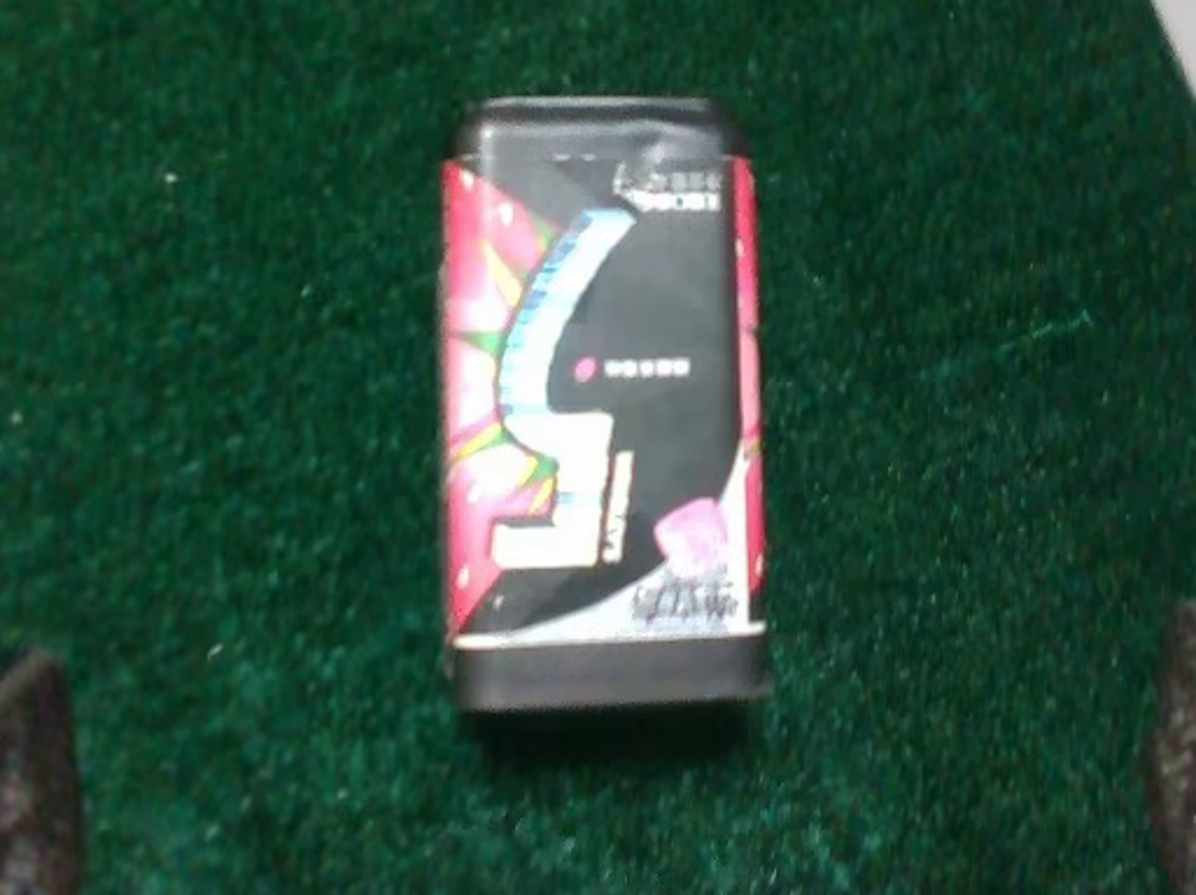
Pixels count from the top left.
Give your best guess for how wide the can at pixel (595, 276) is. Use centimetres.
4.1 cm
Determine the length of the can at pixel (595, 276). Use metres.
0.078 m
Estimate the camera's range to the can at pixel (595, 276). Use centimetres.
18.3 cm
